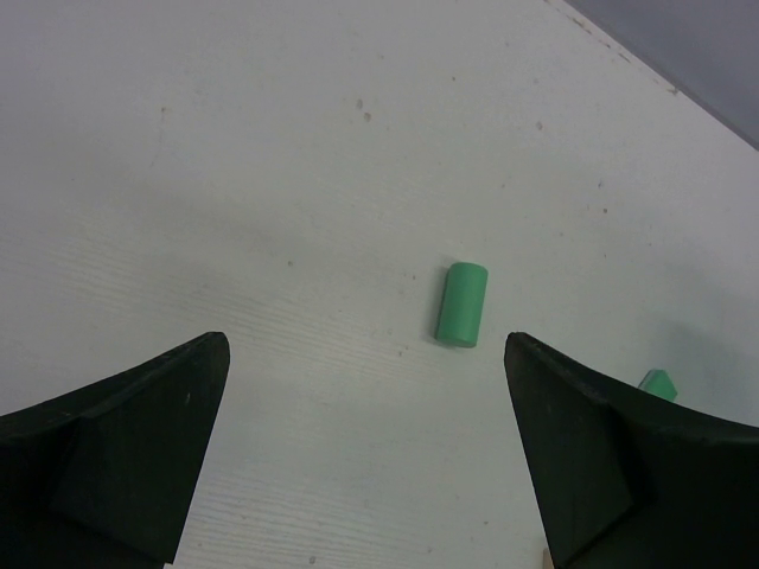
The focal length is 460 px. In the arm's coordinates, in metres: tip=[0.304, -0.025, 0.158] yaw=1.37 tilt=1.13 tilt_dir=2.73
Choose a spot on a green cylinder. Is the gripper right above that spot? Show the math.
Green cylinder: pixel (457, 325)
Where the gripper would land: (266, 381)
Gap right in the image ≈ 0.128 m
Gap up in the image ≈ 0.042 m
Image right, in the arm's axes = (cos(yaw), sin(yaw)) = (cos(1.37), sin(1.37)) = (0.199, 0.980)
Image up, in the arm's axes = (-sin(yaw), cos(yaw)) = (-0.980, 0.199)
Move = gap right * image right + gap up * image up = 0.128 * (0.199, 0.980) + 0.042 * (-0.980, 0.199) = (-0.016, 0.134) m
Target = tip + move = (0.304, -0.025) + (-0.016, 0.134) = (0.288, 0.109) m
Length of the move = sqrt((-0.016)^2 + 0.134^2) = 0.135 m
Lined up (within 0.02 m)? 0.135 >= 0.02, so no
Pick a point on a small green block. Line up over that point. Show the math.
Small green block: pixel (657, 384)
Where the gripper would land: (266, 381)
Gap right in the image ≈ 0.360 m
Gap up in the image ≈ 0.004 m
Image right, in the arm's axes = (cos(yaw), sin(yaw)) = (cos(1.37), sin(1.37)) = (0.199, 0.980)
Image up, in the arm's axes = (-sin(yaw), cos(yaw)) = (-0.980, 0.199)
Move = gap right * image right + gap up * image up = 0.360 * (0.199, 0.980) + 0.004 * (-0.980, 0.199) = (0.068, 0.354) m
Target = tip + move = (0.304, -0.025) + (0.068, 0.354) = (0.372, 0.329) m
Length of the move = sqrt(0.068^2 + 0.354^2) = 0.360 m
Lined up before moving (within 0.02 m)? 0.360 >= 0.02, so no
